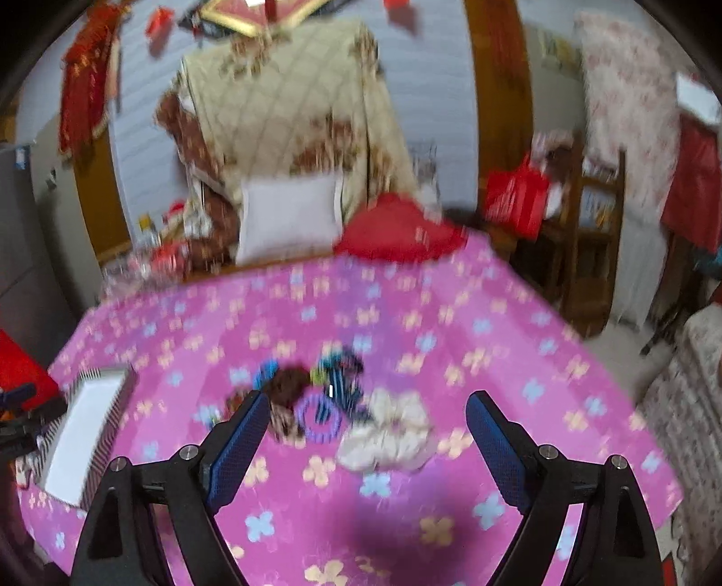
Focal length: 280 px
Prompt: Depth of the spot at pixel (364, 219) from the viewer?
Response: 898 mm

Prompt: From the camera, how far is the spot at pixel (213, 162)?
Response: 838 mm

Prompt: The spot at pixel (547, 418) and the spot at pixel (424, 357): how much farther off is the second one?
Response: 134 mm

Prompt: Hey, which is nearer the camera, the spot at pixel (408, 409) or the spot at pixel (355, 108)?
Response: the spot at pixel (408, 409)

